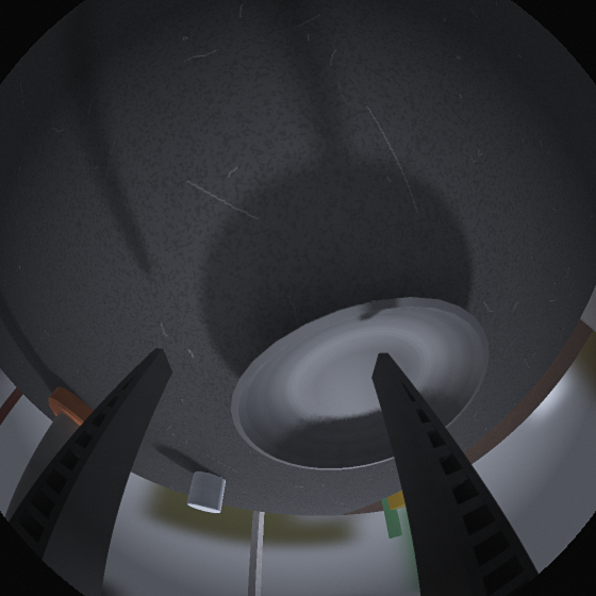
TCP line-up move for the bowl at pixel x=335, y=387:
29 millimeters right and 31 millimeters down.
the cylinder at pixel x=207, y=492 offset from gripper (L/R):
78 millimeters left.
lateral and vertical gripper move to point x=293, y=320:
9 millimeters right and 6 millimeters up.
point x=97, y=147 left/right of gripper:
Left.
point x=175, y=159 lateral position vs fingertips:
32 millimeters left.
